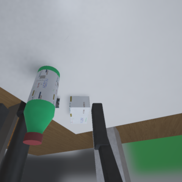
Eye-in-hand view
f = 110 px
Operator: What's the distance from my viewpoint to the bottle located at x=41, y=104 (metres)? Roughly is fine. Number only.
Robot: 0.19
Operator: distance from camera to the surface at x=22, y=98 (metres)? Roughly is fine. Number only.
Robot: 0.36
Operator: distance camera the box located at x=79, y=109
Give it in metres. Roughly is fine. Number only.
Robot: 0.35
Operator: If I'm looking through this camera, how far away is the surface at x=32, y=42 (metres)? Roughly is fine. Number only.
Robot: 0.22
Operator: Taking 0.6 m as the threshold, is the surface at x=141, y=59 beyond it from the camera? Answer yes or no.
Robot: no
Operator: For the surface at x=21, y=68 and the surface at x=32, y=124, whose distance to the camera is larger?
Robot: surface at x=21, y=68
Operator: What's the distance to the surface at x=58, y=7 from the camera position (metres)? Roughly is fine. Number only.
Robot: 0.18
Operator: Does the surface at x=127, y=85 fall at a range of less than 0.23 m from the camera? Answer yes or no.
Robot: no
